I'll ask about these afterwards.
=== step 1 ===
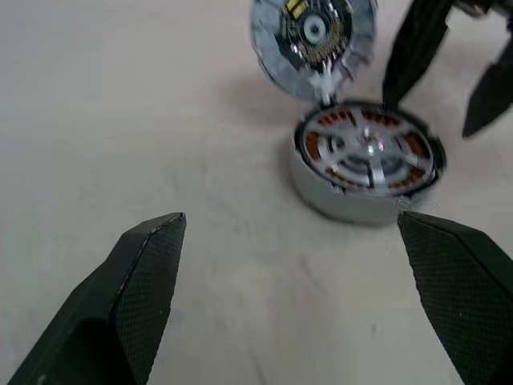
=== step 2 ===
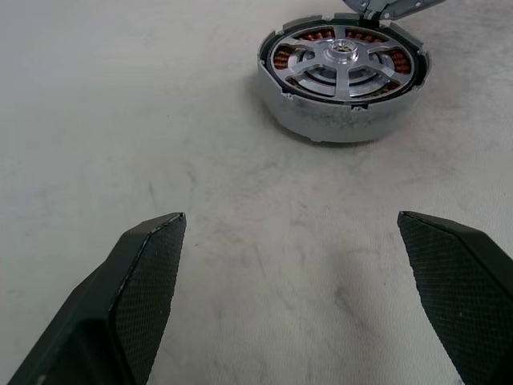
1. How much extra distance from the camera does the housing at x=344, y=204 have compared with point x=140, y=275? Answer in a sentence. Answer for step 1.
The extra depth of the housing at x=344, y=204 over point x=140, y=275 is 97 mm.
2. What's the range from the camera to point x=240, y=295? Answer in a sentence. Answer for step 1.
Point x=240, y=295 lies at roughly 145 mm from the camera.
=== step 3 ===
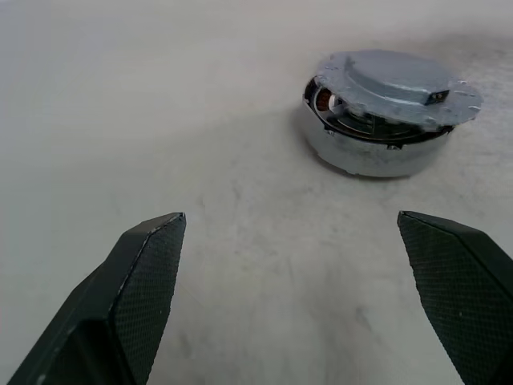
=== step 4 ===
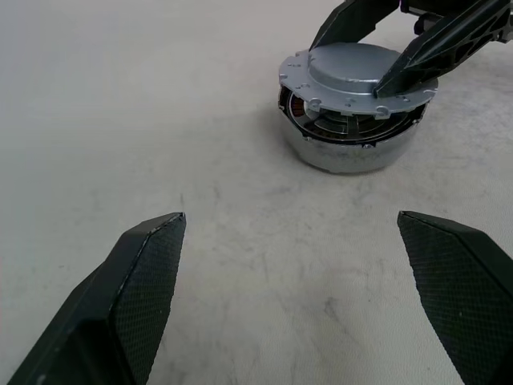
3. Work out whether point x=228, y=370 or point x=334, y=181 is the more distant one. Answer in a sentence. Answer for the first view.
Of the pair point x=228, y=370 and point x=334, y=181, the one farther out is point x=334, y=181.
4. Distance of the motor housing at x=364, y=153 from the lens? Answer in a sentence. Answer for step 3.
From the lens, the motor housing at x=364, y=153 is about 171 mm away.
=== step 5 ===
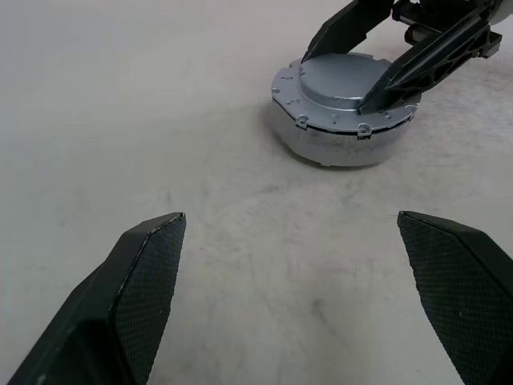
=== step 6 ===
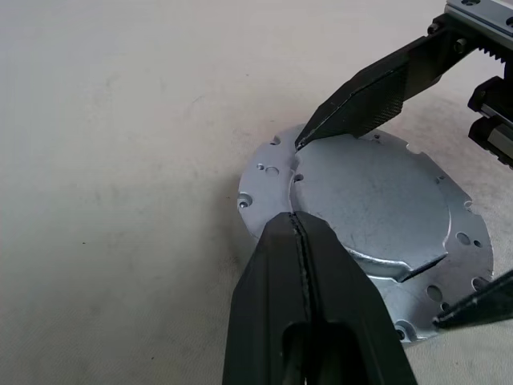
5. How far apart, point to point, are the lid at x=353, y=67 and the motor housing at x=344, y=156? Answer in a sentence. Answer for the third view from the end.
Taking depth into account, the lid at x=353, y=67 and the motor housing at x=344, y=156 are 51 mm apart.
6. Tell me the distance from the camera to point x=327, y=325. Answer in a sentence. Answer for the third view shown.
The z-distance from the camera to point x=327, y=325 is 133 mm.
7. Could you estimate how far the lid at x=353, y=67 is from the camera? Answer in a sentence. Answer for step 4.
Along the camera's viewing axis, the lid at x=353, y=67 is 179 mm out.
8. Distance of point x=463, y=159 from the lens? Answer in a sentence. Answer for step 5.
The distance from the camera to point x=463, y=159 is 199 mm.
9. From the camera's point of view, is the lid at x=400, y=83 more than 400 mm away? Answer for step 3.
No
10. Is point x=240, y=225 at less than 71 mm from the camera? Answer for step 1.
No
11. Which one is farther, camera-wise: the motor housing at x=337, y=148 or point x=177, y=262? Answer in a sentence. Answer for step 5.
Given the motor housing at x=337, y=148 and point x=177, y=262, the farther one from the lens is the motor housing at x=337, y=148.
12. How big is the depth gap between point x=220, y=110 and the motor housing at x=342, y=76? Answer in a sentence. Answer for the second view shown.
From the camera, point x=220, y=110 is more distant than the motor housing at x=342, y=76 by 31 mm.
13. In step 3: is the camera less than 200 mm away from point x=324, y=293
Yes
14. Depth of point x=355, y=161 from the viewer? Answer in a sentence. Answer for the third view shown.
The depth of point x=355, y=161 is 177 mm.
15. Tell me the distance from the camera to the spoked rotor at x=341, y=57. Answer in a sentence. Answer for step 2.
The spoked rotor at x=341, y=57 appears at a camera distance of 167 mm.
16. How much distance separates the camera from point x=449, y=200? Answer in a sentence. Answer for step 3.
Point x=449, y=200 sits 173 mm from the camera.
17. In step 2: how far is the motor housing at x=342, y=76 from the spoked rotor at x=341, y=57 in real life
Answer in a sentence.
The segment joining the spoked rotor at x=341, y=57 and the motor housing at x=342, y=76 has a length of 15 mm.
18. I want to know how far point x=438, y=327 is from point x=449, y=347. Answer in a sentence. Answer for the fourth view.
Point x=438, y=327 and point x=449, y=347 are 6 mm apart.
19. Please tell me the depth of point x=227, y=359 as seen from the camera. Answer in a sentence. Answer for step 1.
Along the camera's viewing axis, point x=227, y=359 is 127 mm out.
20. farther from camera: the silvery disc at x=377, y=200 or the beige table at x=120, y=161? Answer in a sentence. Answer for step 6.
Between the silvery disc at x=377, y=200 and the beige table at x=120, y=161, the one lying at greater depth is the beige table.
